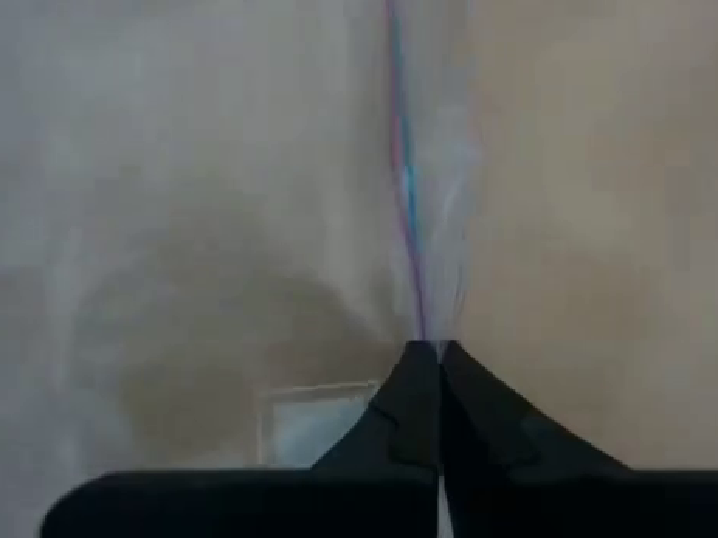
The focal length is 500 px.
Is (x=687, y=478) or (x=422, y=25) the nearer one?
(x=687, y=478)

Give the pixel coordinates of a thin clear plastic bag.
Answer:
(421, 210)

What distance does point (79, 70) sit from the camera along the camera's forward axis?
0.397 feet

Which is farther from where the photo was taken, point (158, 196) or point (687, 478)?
point (158, 196)

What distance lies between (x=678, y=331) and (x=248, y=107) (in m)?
0.11

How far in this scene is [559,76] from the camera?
120 mm

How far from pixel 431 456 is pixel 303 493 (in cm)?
2.9

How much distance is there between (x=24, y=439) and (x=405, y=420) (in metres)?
0.09

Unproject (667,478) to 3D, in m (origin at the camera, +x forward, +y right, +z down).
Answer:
(0.034, 0.022, 0.015)

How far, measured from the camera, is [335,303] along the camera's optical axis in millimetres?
110

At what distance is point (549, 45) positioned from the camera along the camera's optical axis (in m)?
0.12

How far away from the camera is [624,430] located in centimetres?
11.0

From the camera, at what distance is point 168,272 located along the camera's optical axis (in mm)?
115

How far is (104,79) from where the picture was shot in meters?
0.12

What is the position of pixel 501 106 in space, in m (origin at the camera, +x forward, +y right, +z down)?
(0.119, 0.035, -0.039)

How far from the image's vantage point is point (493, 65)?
12.1 cm

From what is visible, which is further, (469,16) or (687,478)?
(469,16)

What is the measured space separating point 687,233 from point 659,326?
24mm
